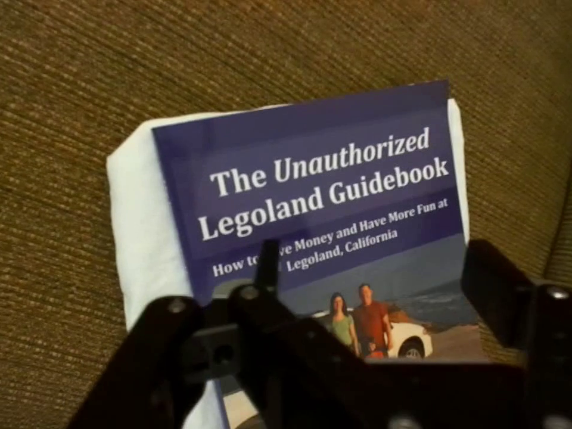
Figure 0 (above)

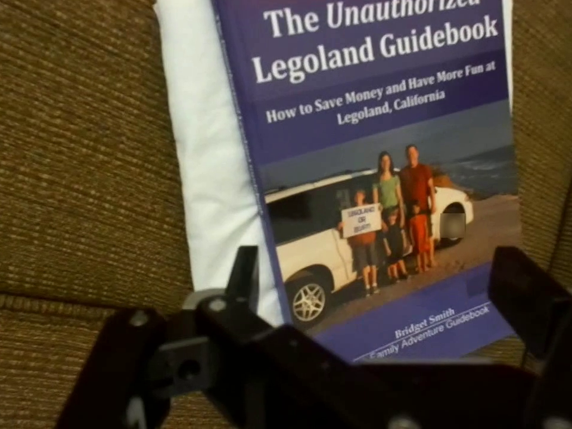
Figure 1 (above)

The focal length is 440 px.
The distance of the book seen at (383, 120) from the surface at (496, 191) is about 8.8cm.
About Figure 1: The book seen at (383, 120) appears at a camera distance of 21.6cm.
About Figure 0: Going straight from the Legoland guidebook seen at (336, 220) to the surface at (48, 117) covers 13.7cm.
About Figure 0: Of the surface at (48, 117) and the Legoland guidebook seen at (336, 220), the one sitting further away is the Legoland guidebook seen at (336, 220).
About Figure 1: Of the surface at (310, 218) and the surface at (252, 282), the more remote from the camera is the surface at (310, 218).
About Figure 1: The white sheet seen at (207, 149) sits 18.9cm from the camera.
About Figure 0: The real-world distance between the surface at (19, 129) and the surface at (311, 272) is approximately 14.2cm.
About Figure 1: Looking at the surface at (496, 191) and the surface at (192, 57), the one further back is the surface at (496, 191).
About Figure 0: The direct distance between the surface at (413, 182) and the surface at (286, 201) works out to 7.4cm.
